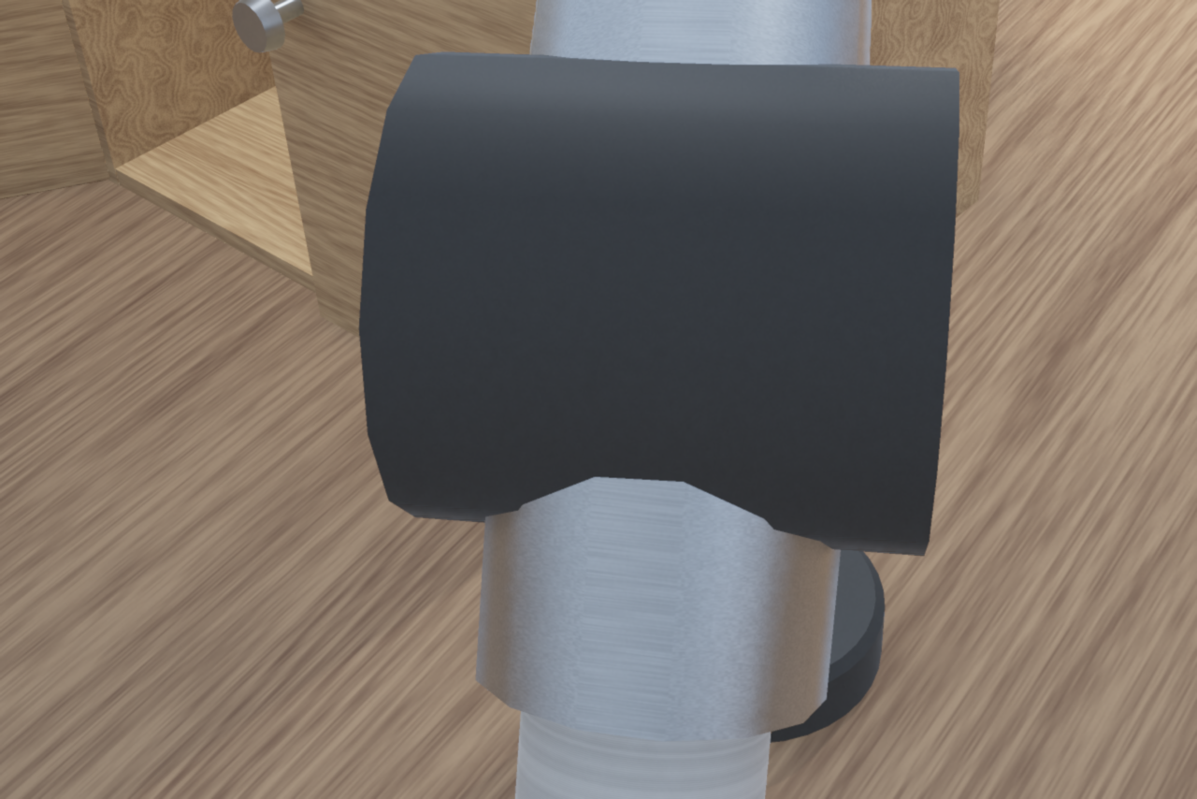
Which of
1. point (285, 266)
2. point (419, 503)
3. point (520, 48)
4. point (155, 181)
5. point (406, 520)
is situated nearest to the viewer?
point (419, 503)

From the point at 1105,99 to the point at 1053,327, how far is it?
24.4 cm

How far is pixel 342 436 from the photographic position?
0.85 meters

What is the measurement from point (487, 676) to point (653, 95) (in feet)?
0.34

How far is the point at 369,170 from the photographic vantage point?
81.4cm

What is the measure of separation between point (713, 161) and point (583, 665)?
8.5 cm

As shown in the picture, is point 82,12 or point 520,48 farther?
point 82,12

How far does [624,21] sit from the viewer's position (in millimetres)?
292

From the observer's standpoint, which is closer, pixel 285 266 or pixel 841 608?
pixel 841 608

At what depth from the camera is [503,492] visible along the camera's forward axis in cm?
28.4

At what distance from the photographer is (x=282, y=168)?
1026 mm

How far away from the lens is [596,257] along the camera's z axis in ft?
0.86

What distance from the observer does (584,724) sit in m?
0.28

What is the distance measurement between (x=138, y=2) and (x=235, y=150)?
103mm

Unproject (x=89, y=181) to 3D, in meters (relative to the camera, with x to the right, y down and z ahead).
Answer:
(-0.312, -0.134, 1.041)

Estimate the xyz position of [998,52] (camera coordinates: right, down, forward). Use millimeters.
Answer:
(262, -227, 1114)

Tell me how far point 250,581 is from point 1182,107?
2.113 feet

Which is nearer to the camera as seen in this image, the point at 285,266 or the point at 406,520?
the point at 406,520

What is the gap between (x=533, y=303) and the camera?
263mm

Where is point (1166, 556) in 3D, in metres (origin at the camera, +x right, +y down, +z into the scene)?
(0.252, 0.069, 0.754)

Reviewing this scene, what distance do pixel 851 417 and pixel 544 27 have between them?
99 millimetres

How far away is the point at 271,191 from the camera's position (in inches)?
39.62

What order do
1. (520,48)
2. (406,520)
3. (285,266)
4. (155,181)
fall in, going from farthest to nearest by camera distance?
(155,181) → (285,266) → (406,520) → (520,48)
